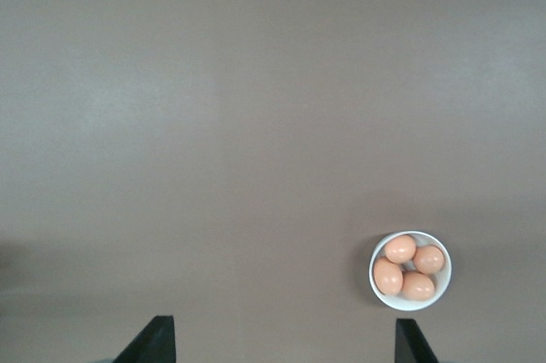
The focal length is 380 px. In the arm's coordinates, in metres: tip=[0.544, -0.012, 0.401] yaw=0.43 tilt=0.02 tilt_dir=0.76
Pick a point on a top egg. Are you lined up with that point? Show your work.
Top egg: at (400, 248)
Where the gripper would land: (297, 200)
Offset right in the picture ≈ 0.145 m
Offset up in the picture ≈ -0.064 m
Picture right, in the arm's axes = (cos(yaw), sin(yaw)) = (cos(0.43), sin(0.43)) = (0.909, 0.417)
Picture up, in the arm's axes = (-sin(yaw), cos(yaw)) = (-0.417, 0.909)
Move = offset right * picture right + offset up * picture up = 0.145 * (0.909, 0.417) + (-0.064) * (-0.417, 0.909) = (0.158, 0.002) m
New position = tip + move = (0.544, -0.012) + (0.158, 0.002) = (0.702, -0.010) m
Length of the move = sqrt(0.158^2 + 0.002^2) = 0.158 m
Lined up (within 0.02 m)? 0.158 >= 0.02, so no
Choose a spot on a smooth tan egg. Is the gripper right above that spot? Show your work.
Smooth tan egg: at (387, 273)
Where the gripper would land: (297, 200)
Offset right in the picture ≈ 0.127 m
Offset up in the picture ≈ -0.101 m
Picture right, in the arm's axes = (cos(yaw), sin(yaw)) = (cos(0.43), sin(0.43)) = (0.909, 0.417)
Picture up, in the arm's axes = (-sin(yaw), cos(yaw)) = (-0.417, 0.909)
Move = offset right * picture right + offset up * picture up = 0.127 * (0.909, 0.417) + (-0.101) * (-0.417, 0.909) = (0.158, -0.039) m
New position = tip + move = (0.544, -0.012) + (0.158, -0.039) = (0.702, -0.051) m
Length of the move = sqrt(0.158^2 + (-0.039)^2) = 0.163 m
Lined up (within 0.02 m)? 0.163 >= 0.02, so no
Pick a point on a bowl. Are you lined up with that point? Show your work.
Bowl: at (441, 280)
Where the gripper would land: (297, 200)
Offset right in the picture ≈ 0.208 m
Offset up in the picture ≈ -0.115 m
Picture right, in the arm's axes = (cos(yaw), sin(yaw)) = (cos(0.43), sin(0.43)) = (0.909, 0.417)
Picture up, in the arm's axes = (-sin(yaw), cos(yaw)) = (-0.417, 0.909)
Move = offset right * picture right + offset up * picture up = 0.208 * (0.909, 0.417) + (-0.115) * (-0.417, 0.909) = (0.237, -0.018) m
New position = tip + move = (0.544, -0.012) + (0.237, -0.018) = (0.781, -0.030) m
Length of the move = sqrt(0.237^2 + (-0.018)^2) = 0.238 m
Lined up (within 0.02 m)? 0.238 >= 0.02, so no
